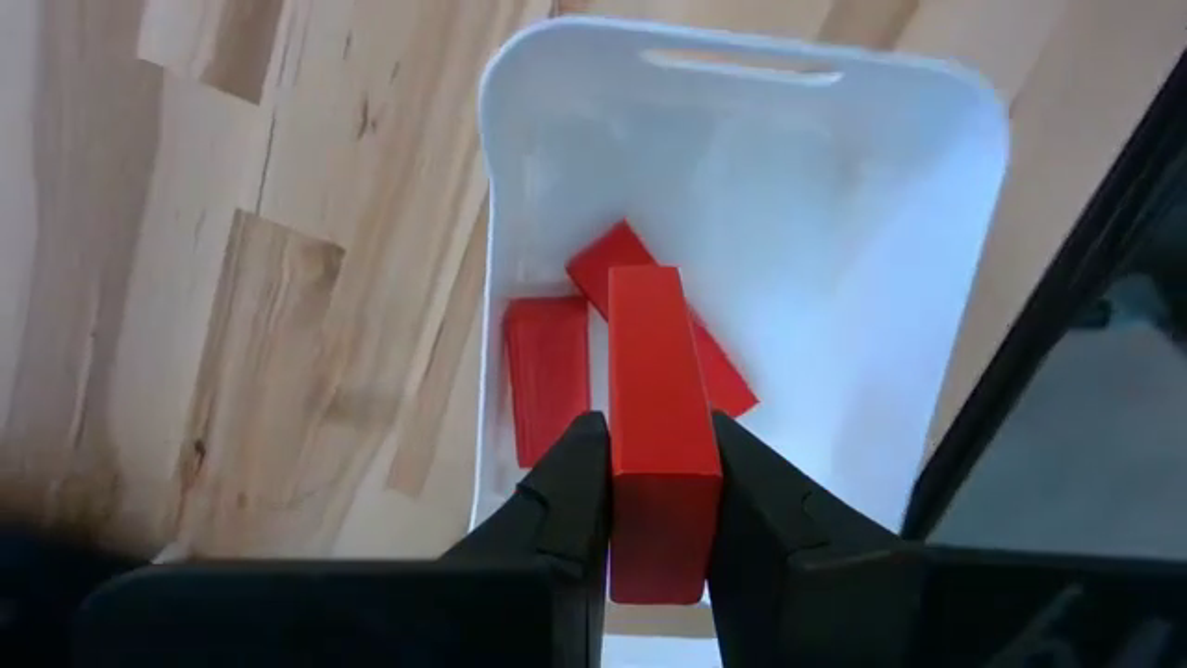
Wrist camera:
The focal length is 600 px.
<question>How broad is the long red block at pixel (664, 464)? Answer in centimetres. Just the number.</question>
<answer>1.5</answer>
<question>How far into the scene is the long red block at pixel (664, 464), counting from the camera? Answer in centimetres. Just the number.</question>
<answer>8.0</answer>
